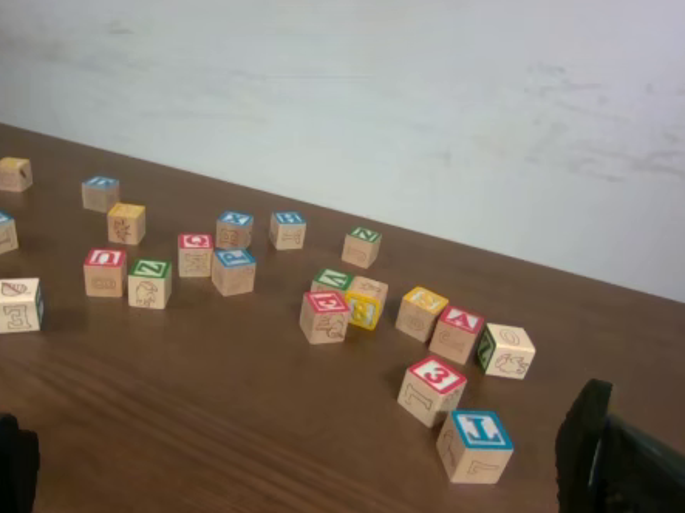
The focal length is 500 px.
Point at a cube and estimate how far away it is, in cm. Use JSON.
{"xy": [473, 445], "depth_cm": 28.5}
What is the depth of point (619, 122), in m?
0.49
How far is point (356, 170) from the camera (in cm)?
61.9
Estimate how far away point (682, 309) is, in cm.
51.7
